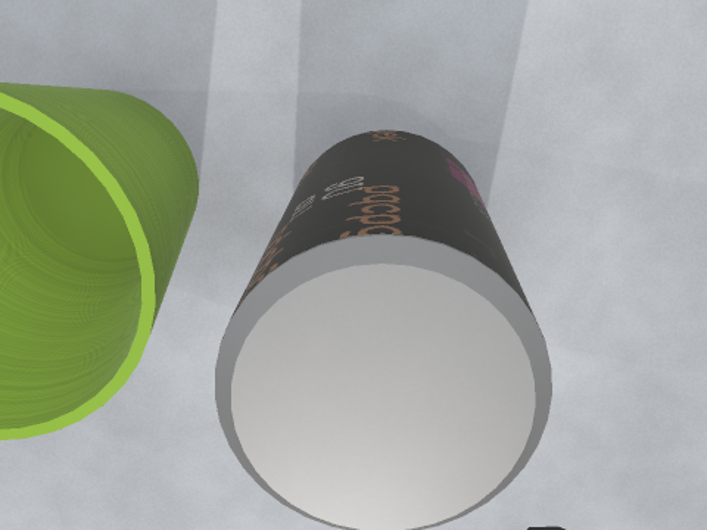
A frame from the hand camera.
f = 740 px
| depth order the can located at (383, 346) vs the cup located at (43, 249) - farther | the cup |
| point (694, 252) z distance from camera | 253 mm |
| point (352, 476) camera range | 146 mm |
